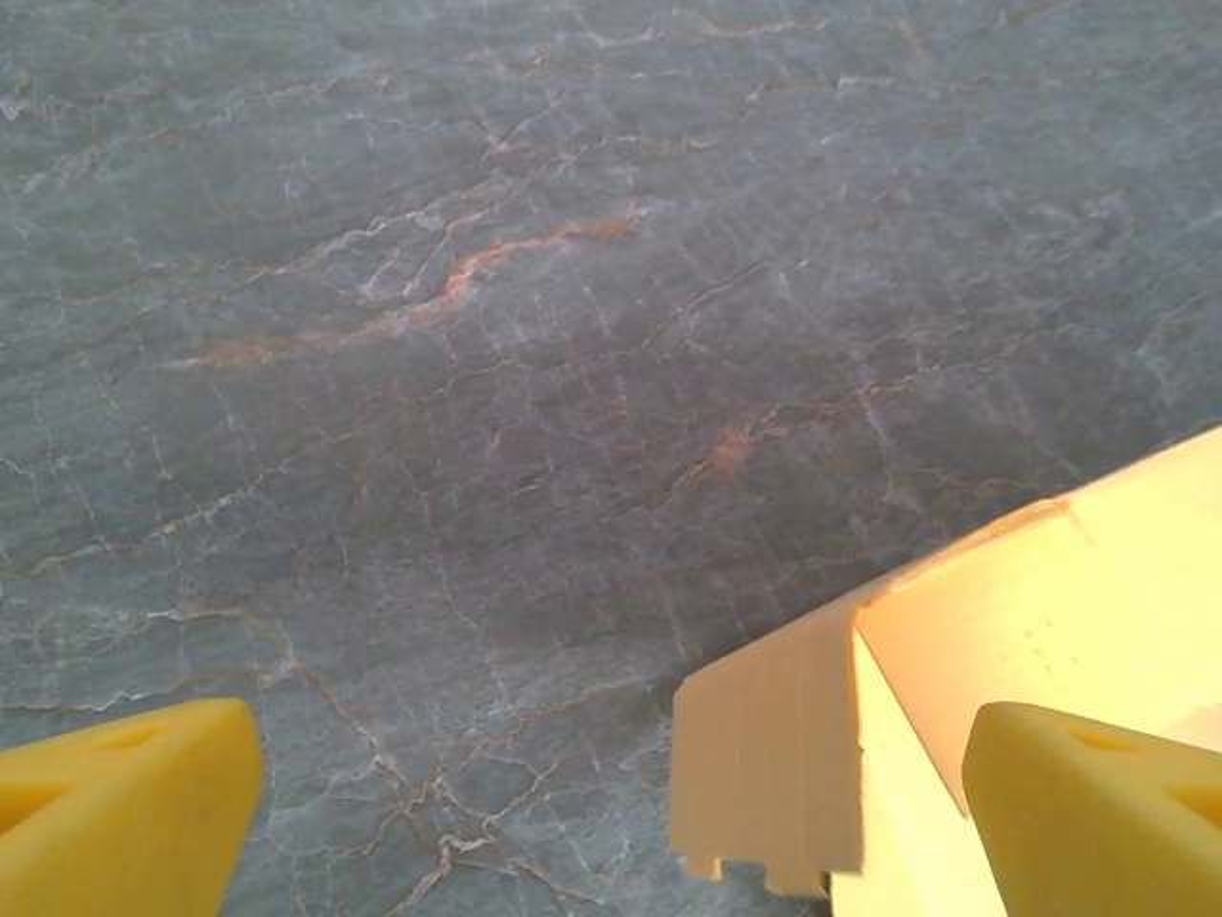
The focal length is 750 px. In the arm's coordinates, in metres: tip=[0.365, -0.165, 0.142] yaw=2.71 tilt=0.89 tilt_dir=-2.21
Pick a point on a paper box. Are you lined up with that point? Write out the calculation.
Paper box: pixel (821, 740)
Where the gripper would land if it went straight down: (498, 767)
Offset right in the picture ≈ 0.041 m
Offset up in the picture ≈ 0.001 m
Picture right, in the arm's axes = (cos(yaw), sin(yaw)) = (cos(2.71), sin(2.71)) = (-0.908, 0.418)
Picture up, in the arm's axes = (-sin(yaw), cos(yaw)) = (-0.418, -0.908)
Move = offset right × picture right + offset up × picture up = 0.041 × (-0.908, 0.418) + 0.001 × (-0.418, -0.908) = (-0.038, 0.016) m
Goal = tip + move = (0.365, -0.165) + (-0.038, 0.016) = (0.327, -0.149) m
Distance to move = √((-0.038)² + 0.016²) = 0.041 m
Lined up (within 0.02 m)? 0.041 ≥ 0.02, so no
